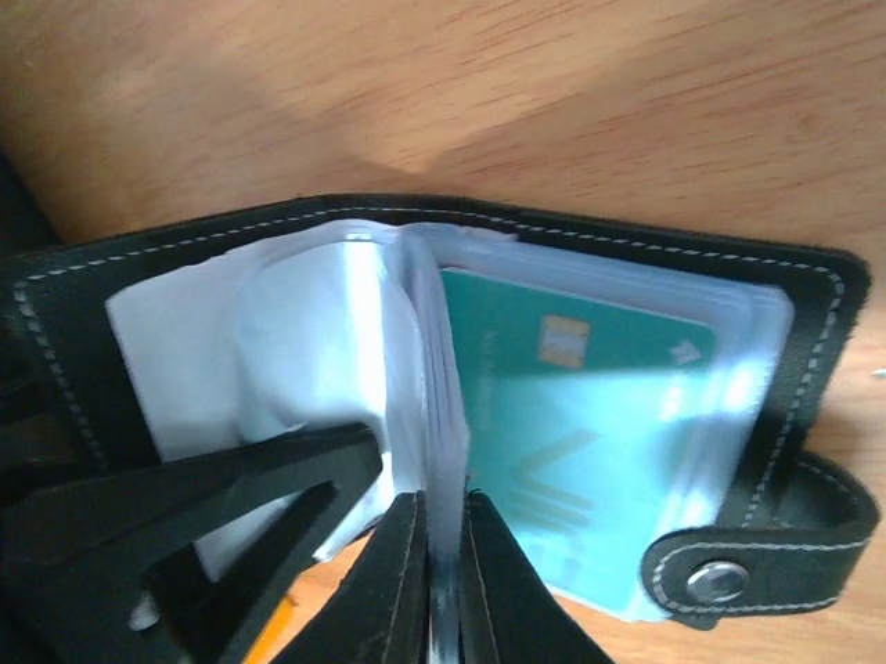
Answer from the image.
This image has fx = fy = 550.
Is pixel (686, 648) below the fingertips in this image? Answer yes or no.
Yes.
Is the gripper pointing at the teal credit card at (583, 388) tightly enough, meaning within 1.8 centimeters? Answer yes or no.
No
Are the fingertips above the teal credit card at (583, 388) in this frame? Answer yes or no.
No.
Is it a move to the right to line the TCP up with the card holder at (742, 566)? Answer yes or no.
Yes
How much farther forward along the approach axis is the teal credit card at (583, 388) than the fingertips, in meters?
0.022 meters along the approach axis.
